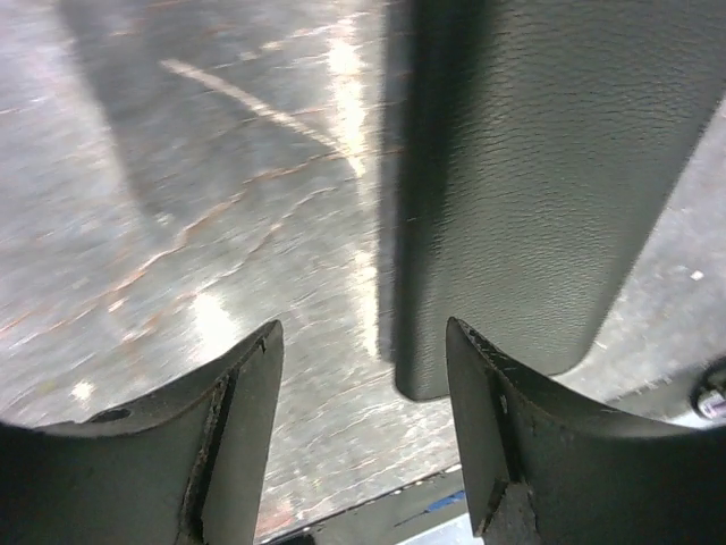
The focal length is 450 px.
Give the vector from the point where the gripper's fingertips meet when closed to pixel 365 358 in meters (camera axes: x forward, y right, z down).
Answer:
(0.081, 0.000, 0.025)

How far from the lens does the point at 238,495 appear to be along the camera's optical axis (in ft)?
0.318

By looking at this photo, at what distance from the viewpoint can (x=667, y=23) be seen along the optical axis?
14.4cm

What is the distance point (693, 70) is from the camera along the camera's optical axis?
6.16 inches

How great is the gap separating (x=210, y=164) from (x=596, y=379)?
1.131 feet

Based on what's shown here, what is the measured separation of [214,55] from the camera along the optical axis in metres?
0.120

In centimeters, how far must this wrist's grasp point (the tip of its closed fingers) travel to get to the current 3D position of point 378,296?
5.6

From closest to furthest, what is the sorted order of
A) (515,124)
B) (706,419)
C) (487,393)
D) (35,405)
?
(487,393), (515,124), (35,405), (706,419)

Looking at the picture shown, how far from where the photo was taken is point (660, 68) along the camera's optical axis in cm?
15.2

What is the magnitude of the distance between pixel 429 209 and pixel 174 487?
0.405ft

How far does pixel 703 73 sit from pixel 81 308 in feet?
0.778

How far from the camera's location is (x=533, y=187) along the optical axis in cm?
16.4

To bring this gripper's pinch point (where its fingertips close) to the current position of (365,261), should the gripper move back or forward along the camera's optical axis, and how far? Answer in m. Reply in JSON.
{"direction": "forward", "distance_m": 0.038}

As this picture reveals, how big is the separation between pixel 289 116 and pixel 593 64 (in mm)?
99

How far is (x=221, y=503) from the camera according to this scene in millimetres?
86

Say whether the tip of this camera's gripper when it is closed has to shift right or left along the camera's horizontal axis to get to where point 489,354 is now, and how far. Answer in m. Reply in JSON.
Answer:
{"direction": "right", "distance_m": 0.031}

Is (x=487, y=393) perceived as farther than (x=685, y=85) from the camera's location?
No

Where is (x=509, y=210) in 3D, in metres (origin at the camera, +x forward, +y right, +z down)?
(0.167, 0.053, -0.024)

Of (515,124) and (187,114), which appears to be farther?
(515,124)

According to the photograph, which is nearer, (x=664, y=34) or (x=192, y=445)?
(x=192, y=445)

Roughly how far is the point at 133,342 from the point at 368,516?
0.907ft

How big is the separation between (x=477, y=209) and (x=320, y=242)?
60mm

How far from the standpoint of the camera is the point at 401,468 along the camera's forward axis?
33.5 cm

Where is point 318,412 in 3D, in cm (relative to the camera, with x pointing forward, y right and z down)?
(24.7, -2.9, 7.7)

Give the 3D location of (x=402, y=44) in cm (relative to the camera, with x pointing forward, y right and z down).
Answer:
(13.5, 1.0, -7.0)

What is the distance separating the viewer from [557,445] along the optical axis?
0.062m

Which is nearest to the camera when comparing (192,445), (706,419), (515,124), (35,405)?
(192,445)
